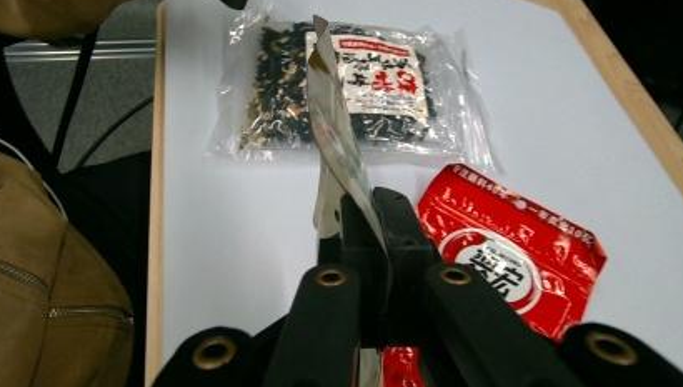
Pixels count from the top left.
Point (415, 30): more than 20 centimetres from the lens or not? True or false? True.
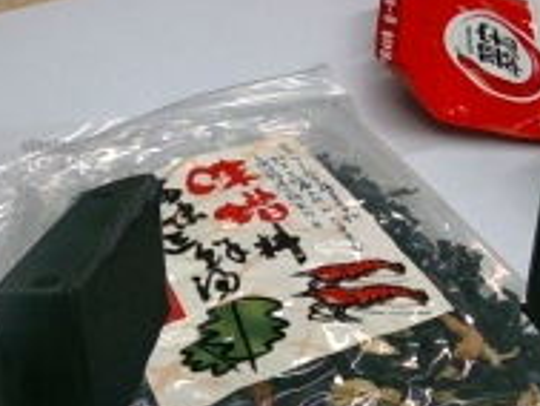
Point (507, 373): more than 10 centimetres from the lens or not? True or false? True.
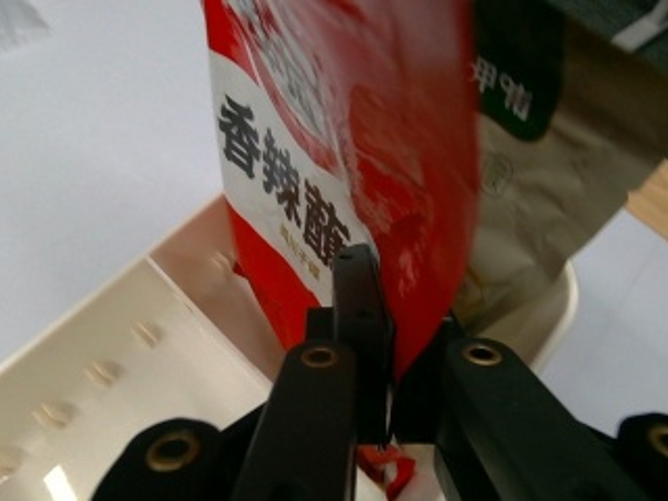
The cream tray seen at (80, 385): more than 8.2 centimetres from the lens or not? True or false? True.
